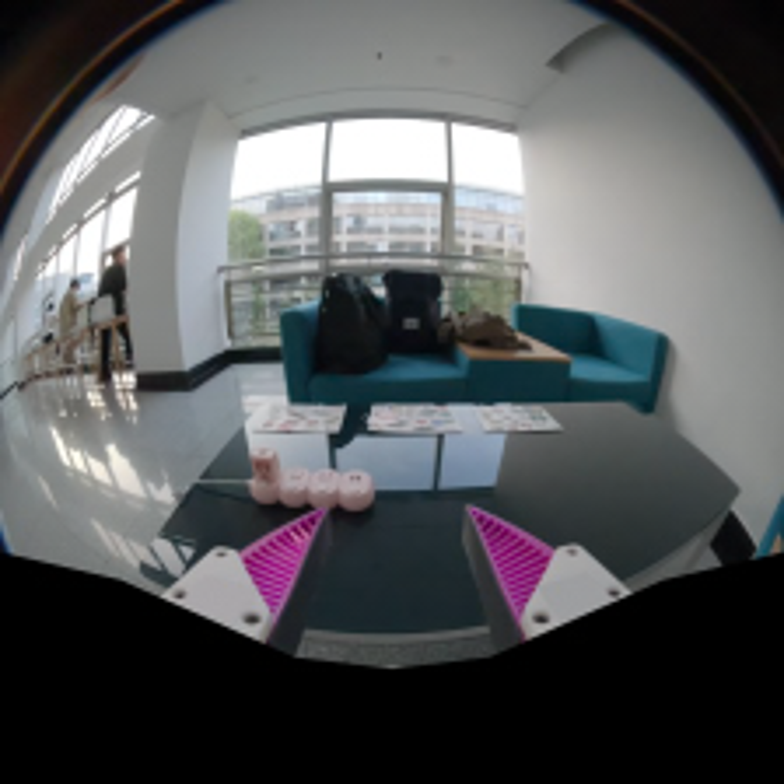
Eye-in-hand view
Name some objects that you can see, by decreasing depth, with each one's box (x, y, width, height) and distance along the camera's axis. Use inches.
black backpack: [385, 270, 56, 84], 57.7 in
teal sofa: [511, 304, 157, 109], 57.4 in
brown bag: [438, 312, 90, 38], 46.2 in
teal sofa: [280, 301, 287, 101], 44.6 in
wooden side table: [455, 332, 115, 70], 43.5 in
black backpack: [315, 273, 73, 101], 42.3 in
printed paper sheet: [476, 402, 88, 28], 29.9 in
printed paper sheet: [368, 406, 94, 28], 29.2 in
printed paper sheet: [252, 402, 94, 32], 29.0 in
pink cup: [280, 469, 32, 39], 17.6 in
pink cup: [340, 469, 34, 42], 17.2 in
pink cup: [308, 469, 32, 39], 16.8 in

